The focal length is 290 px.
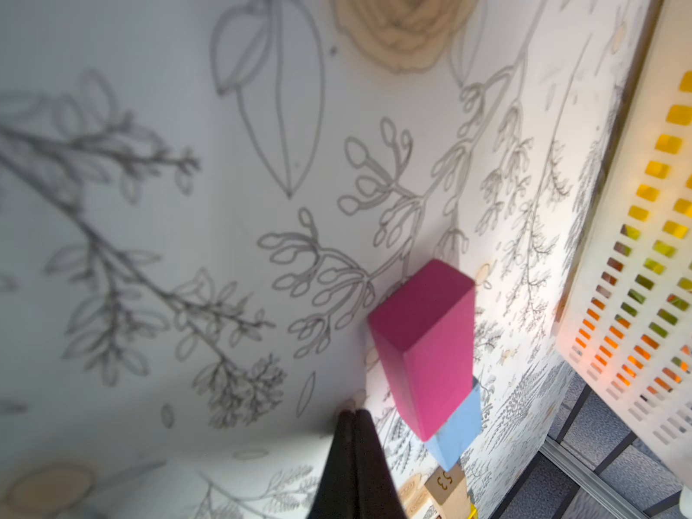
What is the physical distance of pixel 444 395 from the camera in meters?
0.096

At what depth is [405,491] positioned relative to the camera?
17.2 cm

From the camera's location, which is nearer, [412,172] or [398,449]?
[412,172]

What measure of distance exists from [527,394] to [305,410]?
11.59 inches

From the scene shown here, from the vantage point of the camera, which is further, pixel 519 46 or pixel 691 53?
pixel 691 53

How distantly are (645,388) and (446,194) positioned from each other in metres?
0.189

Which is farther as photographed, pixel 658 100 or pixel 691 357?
pixel 691 357

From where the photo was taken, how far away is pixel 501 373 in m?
0.192

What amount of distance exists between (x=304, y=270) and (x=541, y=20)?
0.271 ft

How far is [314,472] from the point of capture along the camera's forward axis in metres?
0.098

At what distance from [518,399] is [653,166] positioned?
0.222 metres

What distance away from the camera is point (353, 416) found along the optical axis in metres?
0.089

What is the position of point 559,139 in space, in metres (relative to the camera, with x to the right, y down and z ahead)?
(0.077, -0.041, 0.104)

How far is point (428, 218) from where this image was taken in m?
0.078

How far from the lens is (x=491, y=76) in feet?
0.228

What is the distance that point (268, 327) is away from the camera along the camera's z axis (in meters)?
0.061

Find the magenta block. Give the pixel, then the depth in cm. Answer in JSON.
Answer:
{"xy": [426, 350], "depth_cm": 7.6}

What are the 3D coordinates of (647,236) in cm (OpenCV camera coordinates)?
(13.8, -1.0, 13.0)
